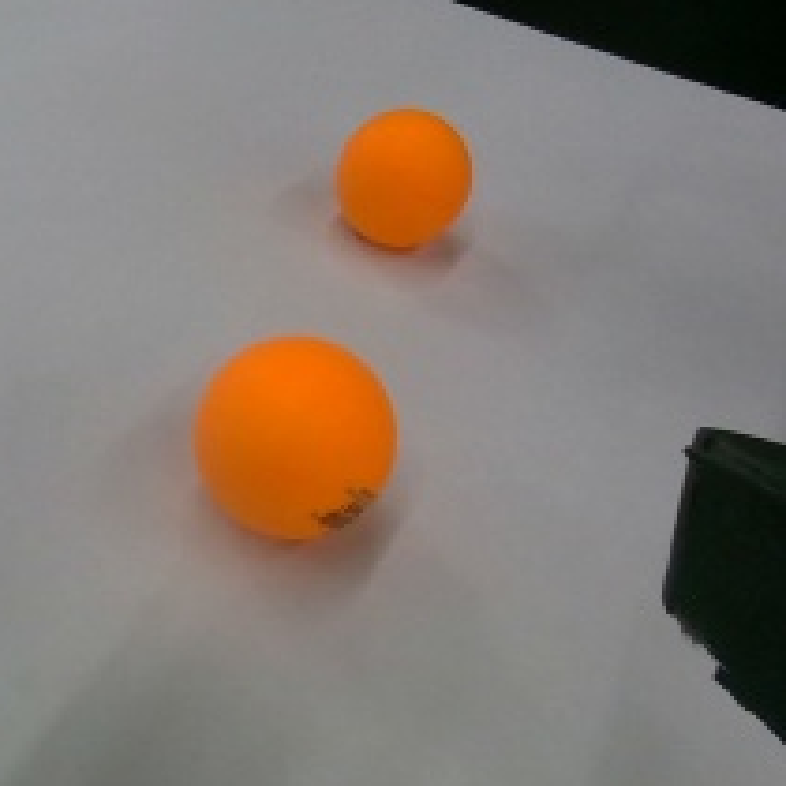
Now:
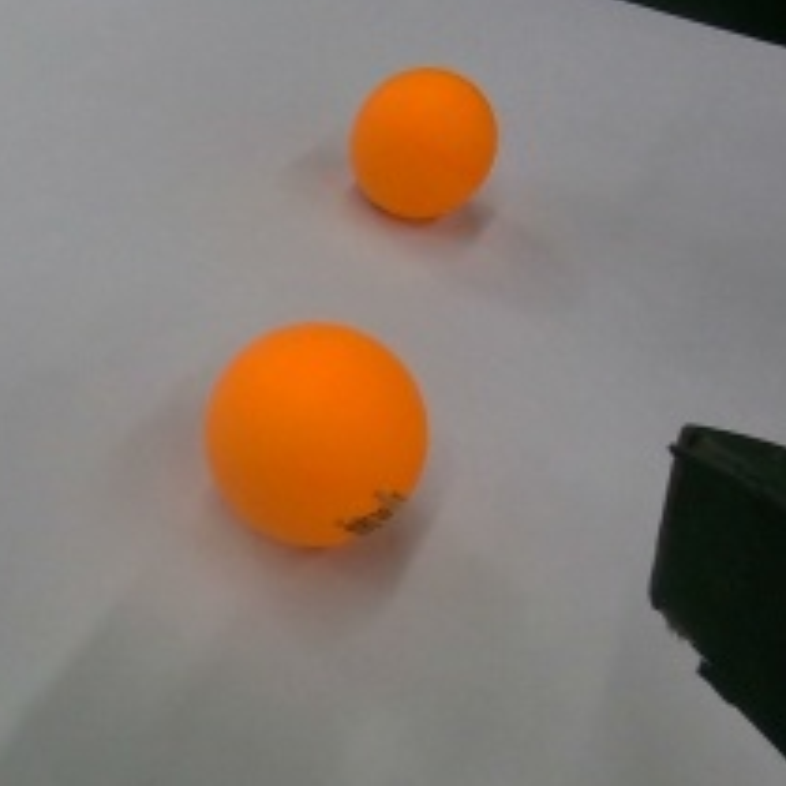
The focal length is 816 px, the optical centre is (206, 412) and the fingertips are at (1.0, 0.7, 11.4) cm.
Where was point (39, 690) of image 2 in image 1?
[29, 676]
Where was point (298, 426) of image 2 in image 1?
[279, 427]
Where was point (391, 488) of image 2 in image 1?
[362, 485]
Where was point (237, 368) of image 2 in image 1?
[224, 377]
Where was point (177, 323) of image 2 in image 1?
[169, 338]
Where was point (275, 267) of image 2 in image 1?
[262, 289]
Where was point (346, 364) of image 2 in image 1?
[325, 375]
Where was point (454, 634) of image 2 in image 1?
[420, 621]
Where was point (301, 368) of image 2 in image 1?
[282, 376]
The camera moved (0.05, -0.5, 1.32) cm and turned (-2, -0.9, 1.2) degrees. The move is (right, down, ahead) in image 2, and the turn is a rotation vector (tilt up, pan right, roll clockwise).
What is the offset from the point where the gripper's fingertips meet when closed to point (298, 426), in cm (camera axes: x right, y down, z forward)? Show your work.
Same point in image 1: (279, 427)
Lens distortion: small
Corrected for the turn = (279, 427) rotated by (2, 0.9, -1.2) degrees = (292, 397)
Disparity in y = 397 - 426 = -29 px
Pixels from centre = 397 - 412 = -15 px
Depth = (focal length * move down - pixels from centre * move ahead) / disparity = (816 * (-0.5) - (-15) * 1.32) / (-29) = (-408 - (-19.8)) / (-29) = -388.2 / (-29) = 13.4 cm
Right of the camera = (x - centre x) * depth / focal length = (298 - 206) * 13.4 / 816 = 1.5 cm
Down from the camera = (y - centre y) * depth / focal length = (426 - 412) * 13.4 / 816 = 0.2 cm
Offset = (right, down, depth) - fingertips = (1.5, 0.2, 13.4) - (1.0, 0.7, 11.4) = (0.5, -0.5, 2.0) cm
Is that point where the fingertips would close? no
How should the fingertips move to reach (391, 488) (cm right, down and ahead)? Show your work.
Same point in image 1: (362, 485)
Lens distortion: small
Corrected for the turn = (362, 485) rotated by (2, 0.9, -1.2) degrees = (376, 453)
Disparity in y = 453 - 488 = -35 px
Pixels from centre = 453 - 412 = 41 px
Depth = (focal length * move down - pixels from centre * move ahead) / disparity = (816 * (-0.5) - 41 * 1.32) / (-35) = (-408 - 54.12) / (-35) = -462.12 / (-35) = 13.2 cm
Right of the camera = (x - centre x) * depth / focal length = (391 - 206) * 13.2 / 816 = 3.0 cm
Down from the camera = (y - centre y) * depth / focal length = (488 - 412) * 13.2 / 816 = 1.2 cm
Offset = (right, down, depth) - fingertips = (3.0, 1.2, 13.2) - (1.0, 0.7, 11.4) = (2.0, 0.5, 1.8) cm
Is that point where the fingertips would close? no
